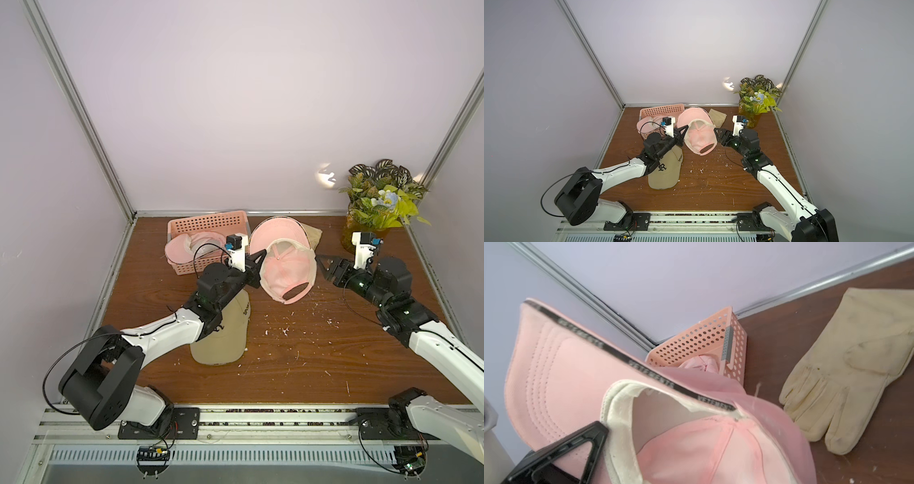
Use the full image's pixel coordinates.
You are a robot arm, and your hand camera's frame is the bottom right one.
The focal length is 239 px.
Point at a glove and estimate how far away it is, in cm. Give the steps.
Location: (861, 360)
Edges: (821, 331), (895, 380)
Size in the image = sqrt((895 - 821)^2 + (380 - 331)^2) = 89 px
Real size ≈ 12.5 cm
Distance = focal length * real size / size in the image = 239 * 12.5 / 89 = 33.6 cm
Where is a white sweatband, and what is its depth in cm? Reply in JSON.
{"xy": [624, 448], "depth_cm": 21.9}
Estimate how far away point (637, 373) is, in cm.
16.6
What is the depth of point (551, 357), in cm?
19.1
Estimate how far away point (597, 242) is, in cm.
58.2
